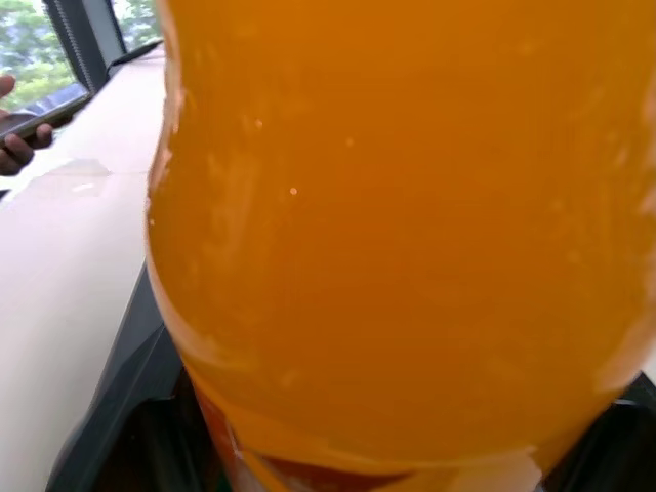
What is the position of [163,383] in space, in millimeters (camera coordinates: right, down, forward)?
(-25, 21, 62)

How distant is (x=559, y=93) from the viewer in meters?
0.048

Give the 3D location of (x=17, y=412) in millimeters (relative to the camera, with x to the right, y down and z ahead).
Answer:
(-135, 73, 175)

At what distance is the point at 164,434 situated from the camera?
0.062 meters

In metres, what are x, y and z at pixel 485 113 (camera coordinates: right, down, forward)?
(0.019, -0.016, 0.048)

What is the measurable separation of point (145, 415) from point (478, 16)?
69mm

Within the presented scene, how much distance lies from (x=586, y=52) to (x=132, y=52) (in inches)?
24.65

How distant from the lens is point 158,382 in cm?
6.2

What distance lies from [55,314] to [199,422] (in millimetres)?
195

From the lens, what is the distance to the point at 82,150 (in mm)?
355

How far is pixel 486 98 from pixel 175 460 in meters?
0.070

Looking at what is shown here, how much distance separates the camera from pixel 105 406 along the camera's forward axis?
0.059m

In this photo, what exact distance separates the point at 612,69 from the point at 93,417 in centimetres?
8.4

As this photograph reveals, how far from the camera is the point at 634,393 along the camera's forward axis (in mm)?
61

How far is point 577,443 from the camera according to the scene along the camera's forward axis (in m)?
0.065

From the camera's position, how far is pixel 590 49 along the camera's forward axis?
0.048 metres

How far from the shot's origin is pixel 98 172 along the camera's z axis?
32.7 centimetres

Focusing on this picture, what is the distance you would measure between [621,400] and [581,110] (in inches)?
1.72
